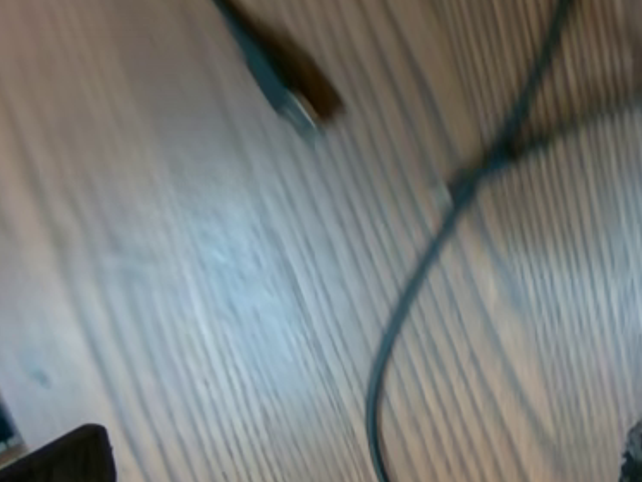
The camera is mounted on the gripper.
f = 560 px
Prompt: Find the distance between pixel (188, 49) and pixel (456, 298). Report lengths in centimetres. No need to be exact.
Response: approximately 14 cm

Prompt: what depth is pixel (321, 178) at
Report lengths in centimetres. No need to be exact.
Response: approximately 21 cm

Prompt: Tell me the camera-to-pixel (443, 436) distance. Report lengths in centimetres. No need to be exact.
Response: approximately 22 cm

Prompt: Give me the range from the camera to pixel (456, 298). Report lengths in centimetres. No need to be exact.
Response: approximately 21 cm

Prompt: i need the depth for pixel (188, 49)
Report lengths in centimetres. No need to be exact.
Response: approximately 22 cm

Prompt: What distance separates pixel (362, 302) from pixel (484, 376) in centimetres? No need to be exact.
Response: approximately 6 cm

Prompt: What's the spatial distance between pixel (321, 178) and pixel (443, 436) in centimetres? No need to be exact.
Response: approximately 12 cm

